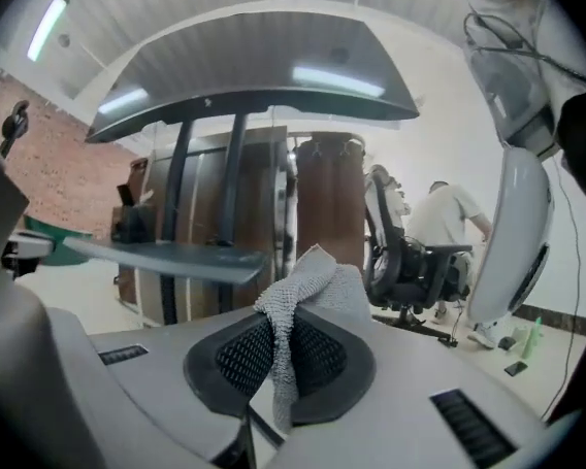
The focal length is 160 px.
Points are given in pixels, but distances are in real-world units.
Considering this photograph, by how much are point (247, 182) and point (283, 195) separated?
0.150 meters

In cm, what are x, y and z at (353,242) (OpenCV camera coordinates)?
(21.5, 3.1, 53.7)

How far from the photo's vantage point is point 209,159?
22.21 inches

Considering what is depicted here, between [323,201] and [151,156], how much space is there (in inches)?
38.68

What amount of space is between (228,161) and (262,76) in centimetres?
26.2

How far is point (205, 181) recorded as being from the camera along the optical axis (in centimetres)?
55.9

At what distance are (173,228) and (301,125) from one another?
2.024 ft

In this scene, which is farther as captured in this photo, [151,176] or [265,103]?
[151,176]

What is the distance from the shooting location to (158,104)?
273 millimetres

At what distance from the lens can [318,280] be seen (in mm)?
109

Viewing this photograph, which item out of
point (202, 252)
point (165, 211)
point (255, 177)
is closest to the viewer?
point (202, 252)

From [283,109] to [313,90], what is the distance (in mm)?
116

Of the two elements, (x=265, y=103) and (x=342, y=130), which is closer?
(x=265, y=103)

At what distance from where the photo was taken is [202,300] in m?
0.573

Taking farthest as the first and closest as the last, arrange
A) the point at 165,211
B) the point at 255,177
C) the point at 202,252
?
the point at 255,177
the point at 165,211
the point at 202,252

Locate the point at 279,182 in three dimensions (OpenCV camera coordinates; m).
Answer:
(-0.049, -0.183, 0.530)

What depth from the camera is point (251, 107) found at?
36.6 centimetres

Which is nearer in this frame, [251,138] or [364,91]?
[364,91]

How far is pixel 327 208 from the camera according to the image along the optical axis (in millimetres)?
545

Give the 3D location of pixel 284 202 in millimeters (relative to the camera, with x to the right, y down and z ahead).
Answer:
(-30, -112, 533)

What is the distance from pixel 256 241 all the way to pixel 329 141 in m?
0.482

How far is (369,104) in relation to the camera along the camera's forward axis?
0.340 meters

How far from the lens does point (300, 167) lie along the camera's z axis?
21.78 inches
